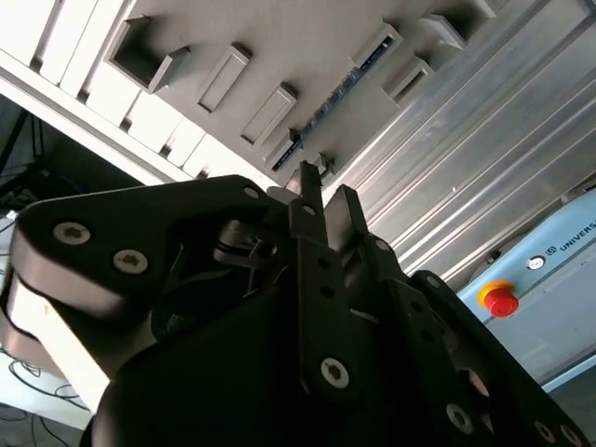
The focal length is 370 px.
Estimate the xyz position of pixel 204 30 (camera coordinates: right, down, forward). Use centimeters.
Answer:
(-7.1, -14.5, 28.0)

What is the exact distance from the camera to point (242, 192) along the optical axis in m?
0.115

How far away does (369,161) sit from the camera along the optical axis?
0.342 metres

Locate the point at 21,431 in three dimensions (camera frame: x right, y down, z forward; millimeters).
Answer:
(-1367, 1050, 1817)

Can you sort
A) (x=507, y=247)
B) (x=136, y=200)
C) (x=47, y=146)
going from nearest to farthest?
(x=136, y=200) < (x=507, y=247) < (x=47, y=146)

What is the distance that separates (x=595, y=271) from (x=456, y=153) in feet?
0.641

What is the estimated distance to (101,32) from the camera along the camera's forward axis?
0.287m

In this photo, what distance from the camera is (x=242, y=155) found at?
33.3cm

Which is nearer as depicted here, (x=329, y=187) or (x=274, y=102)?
(x=274, y=102)

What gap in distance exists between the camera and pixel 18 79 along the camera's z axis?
309 mm

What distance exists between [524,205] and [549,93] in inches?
4.30

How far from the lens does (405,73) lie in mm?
280

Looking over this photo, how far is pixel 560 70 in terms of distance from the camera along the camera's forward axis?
296mm

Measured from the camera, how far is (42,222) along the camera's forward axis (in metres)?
0.073

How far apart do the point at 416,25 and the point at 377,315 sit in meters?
0.255

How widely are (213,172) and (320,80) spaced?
13.1 cm

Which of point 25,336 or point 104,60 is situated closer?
point 25,336

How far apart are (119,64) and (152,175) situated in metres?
0.116

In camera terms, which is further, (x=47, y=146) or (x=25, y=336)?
(x=47, y=146)

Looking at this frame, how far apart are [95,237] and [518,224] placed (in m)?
0.405

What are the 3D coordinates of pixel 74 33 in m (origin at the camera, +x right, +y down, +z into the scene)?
(-0.176, -0.147, 0.288)

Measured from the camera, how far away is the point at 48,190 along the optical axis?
1.215m

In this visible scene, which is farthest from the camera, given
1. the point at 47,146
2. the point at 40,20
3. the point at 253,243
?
the point at 47,146
